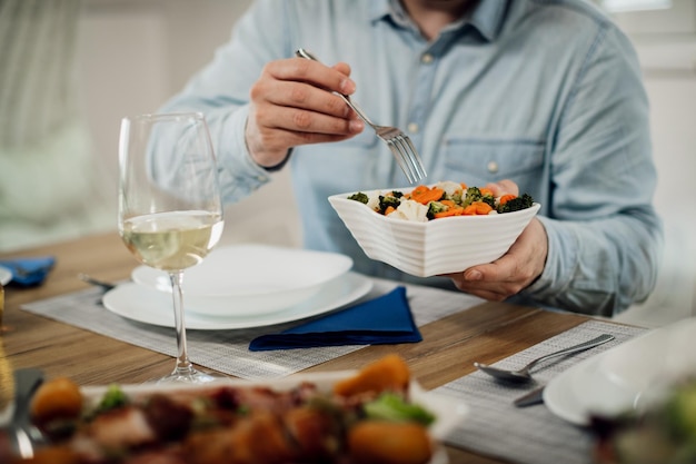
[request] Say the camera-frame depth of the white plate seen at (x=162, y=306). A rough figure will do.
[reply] Approximately 1.18 meters.
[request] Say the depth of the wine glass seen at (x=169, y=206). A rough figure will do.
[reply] Approximately 0.97 meters.
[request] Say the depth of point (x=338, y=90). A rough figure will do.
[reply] Approximately 1.19 meters.
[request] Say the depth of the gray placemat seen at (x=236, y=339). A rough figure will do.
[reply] Approximately 1.11 meters.
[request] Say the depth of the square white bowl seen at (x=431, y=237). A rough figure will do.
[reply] Approximately 1.01 meters.
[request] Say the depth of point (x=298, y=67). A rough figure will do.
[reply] Approximately 1.19 meters.
